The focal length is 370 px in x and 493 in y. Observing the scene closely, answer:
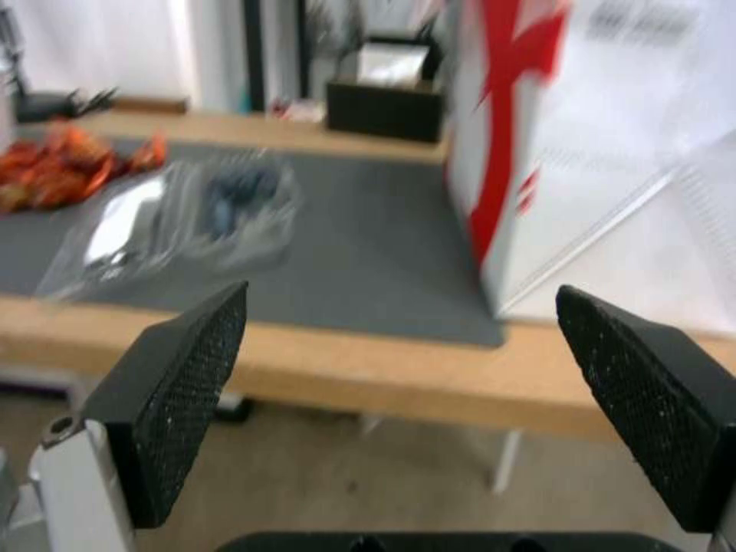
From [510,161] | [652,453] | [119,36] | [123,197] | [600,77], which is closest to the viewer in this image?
[652,453]

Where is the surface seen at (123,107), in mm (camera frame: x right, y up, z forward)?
(-545, 285, 819)

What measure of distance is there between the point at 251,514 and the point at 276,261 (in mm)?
854

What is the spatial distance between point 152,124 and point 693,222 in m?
0.84

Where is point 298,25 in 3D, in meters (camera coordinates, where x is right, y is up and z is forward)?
(-0.259, 0.696, 1.358)

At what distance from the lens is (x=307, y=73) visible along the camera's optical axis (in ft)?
4.76

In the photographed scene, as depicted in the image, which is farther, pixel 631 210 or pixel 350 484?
pixel 350 484

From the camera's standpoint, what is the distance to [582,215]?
0.840 feet

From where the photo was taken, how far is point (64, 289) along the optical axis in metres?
0.29

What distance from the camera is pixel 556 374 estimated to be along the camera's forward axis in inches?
9.88

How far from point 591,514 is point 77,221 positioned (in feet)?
4.17

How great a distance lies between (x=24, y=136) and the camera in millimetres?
625

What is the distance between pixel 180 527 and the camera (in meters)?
0.97

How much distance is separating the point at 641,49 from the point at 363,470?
1059 mm

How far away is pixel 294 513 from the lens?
1.01 meters

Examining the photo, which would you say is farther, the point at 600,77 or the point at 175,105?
the point at 175,105

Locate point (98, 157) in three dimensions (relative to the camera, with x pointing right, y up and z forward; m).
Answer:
(-0.334, 0.112, 0.455)

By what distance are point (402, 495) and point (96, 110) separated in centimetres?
103.9

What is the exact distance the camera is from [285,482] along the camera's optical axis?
1075mm

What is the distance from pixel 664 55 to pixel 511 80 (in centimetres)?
8.7

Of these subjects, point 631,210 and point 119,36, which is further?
point 119,36

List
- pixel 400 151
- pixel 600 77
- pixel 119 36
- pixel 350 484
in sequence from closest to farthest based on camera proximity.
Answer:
pixel 600 77, pixel 400 151, pixel 119 36, pixel 350 484

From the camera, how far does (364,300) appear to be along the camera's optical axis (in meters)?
0.30
